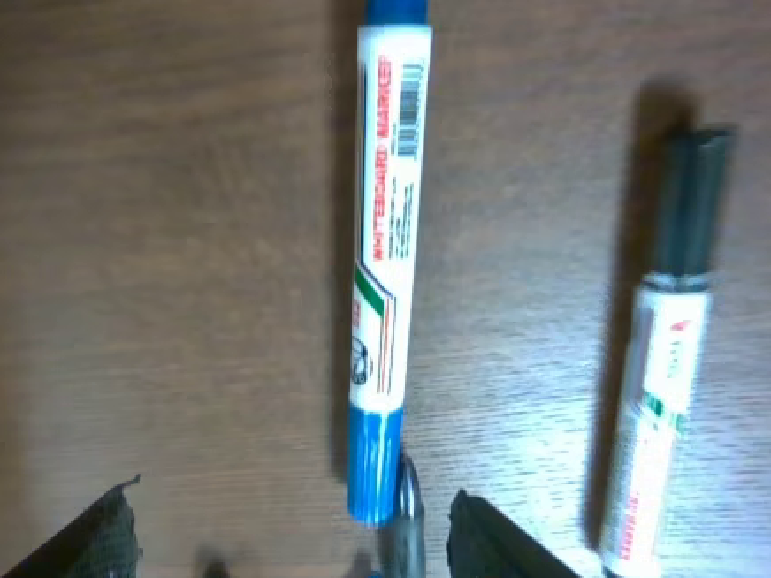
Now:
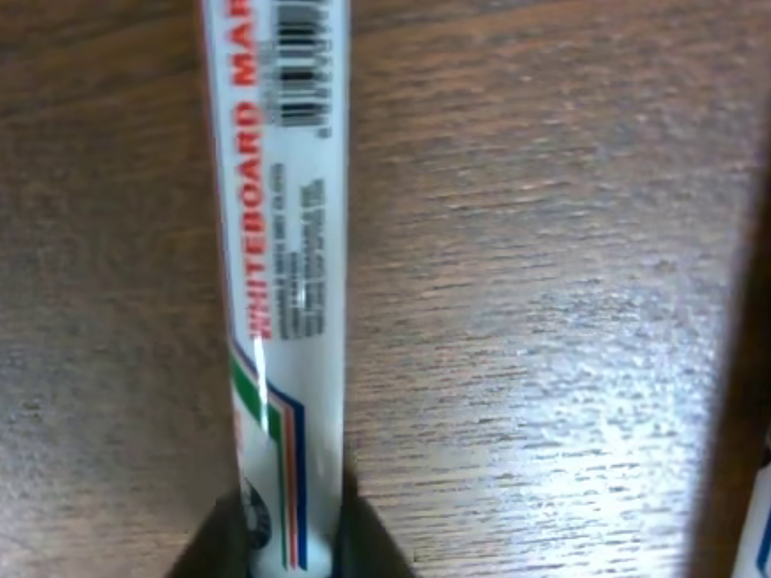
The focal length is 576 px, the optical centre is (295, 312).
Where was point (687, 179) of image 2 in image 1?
[587, 186]
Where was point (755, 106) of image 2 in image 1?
[618, 150]
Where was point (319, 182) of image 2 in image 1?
[411, 185]
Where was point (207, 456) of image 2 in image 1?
[323, 342]
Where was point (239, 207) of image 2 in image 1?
[374, 194]
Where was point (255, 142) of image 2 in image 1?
[385, 162]
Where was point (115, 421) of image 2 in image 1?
[272, 319]
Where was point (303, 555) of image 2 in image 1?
[389, 388]
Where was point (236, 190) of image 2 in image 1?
[374, 185]
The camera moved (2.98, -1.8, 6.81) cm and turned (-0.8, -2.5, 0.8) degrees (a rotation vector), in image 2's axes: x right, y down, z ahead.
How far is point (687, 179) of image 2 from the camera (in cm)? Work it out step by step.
In image 1: (587, 186)
Lens distortion: small
Corrected for the turn = (587, 186) rotated by (0.8, 2.5, -0.8) degrees = (618, 170)
Parallax in x = 618 − 687 = -69 px
Pixels from centre = 618 − 295 = 323 px
Depth = (focal length × move right − pixels from centre × move ahead) / parallax = (576 × 2.98 − 323 × 6.81) / (-69) = (1716.48 − 2199.63) / (-69) = -483.15 / (-69) = 7.0 cm
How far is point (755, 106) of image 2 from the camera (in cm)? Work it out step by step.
In image 1: (618, 150)
Lens distortion: small
Corrected for the turn = (618, 150) rotated by (0.8, 2.5, -0.8) degrees = (651, 132)
Parallax in x = 651 − 755 = -104 px
Pixels from centre = 651 − 295 = 356 px
Depth = (focal length × move right − pixels from centre × move ahead) / parallax = (576 × 2.98 − 356 × 6.81) / (-104) = (1716.48 − 2424.36) / (-104) = -707.88 / (-104) = 6.8 cm
